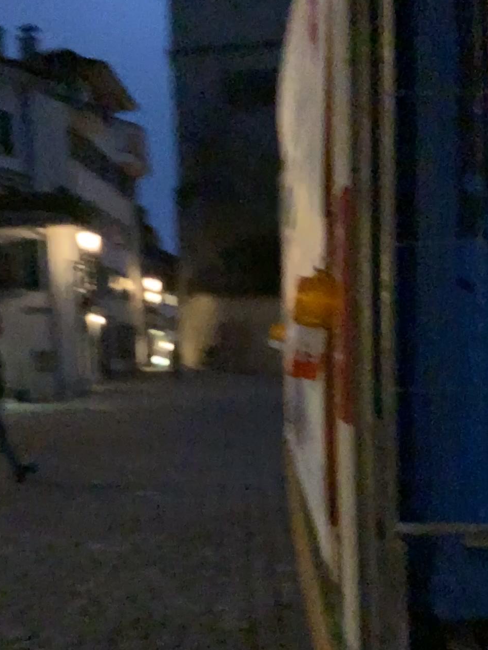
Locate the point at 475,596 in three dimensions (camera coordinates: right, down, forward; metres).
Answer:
(0.51, 0.60, 1.80)

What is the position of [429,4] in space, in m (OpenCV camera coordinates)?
(0.39, -0.68, 1.82)

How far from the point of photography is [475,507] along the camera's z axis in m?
1.79

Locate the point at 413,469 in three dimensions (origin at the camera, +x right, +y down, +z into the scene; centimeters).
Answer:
(37, 32, 180)

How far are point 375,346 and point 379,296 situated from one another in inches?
4.2

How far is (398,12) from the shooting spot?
6.04 ft

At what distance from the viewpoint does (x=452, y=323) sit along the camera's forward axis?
70.5 inches

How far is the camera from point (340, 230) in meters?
1.76

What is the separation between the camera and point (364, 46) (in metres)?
1.74

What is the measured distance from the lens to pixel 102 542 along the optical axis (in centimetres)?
486

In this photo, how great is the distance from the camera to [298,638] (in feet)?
10.3

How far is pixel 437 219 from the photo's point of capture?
1.80m

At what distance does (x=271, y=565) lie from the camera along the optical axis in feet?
13.6
